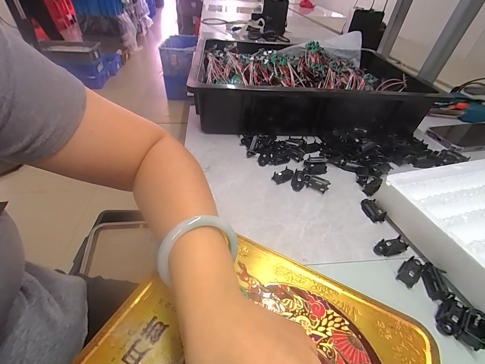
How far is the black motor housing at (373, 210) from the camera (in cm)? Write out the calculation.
Endpoints: (363, 199), (383, 221)
Real span ≈ 3.9 cm
Span in the image = √((383 - 363)² + (221 - 199)²) = 30 px
Focal length ≈ 240 px
Distance from the camera = focal length × real span / span in the image = 240 × 3.9 / 30 = 31.2 cm
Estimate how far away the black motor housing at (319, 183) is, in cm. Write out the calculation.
Endpoints: (304, 178), (328, 188)
Real span ≈ 3.7 cm
Span in the image = √((328 - 304)² + (188 - 178)²) = 26 px
Distance from the camera = focal length × real span / span in the image = 240 × 3.7 / 26 = 34.2 cm
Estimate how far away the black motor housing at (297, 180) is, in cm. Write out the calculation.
Endpoints: (300, 170), (295, 191)
Real span ≈ 3.1 cm
Span in the image = √((300 - 295)² + (191 - 170)²) = 22 px
Distance from the camera = focal length × real span / span in the image = 240 × 3.1 / 22 = 33.8 cm
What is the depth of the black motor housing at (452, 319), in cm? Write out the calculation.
Endpoints: (457, 300), (443, 335)
Real span ≈ 3.4 cm
Span in the image = √((457 - 443)² + (335 - 300)²) = 38 px
Distance from the camera = focal length × real span / span in the image = 240 × 3.4 / 38 = 21.5 cm
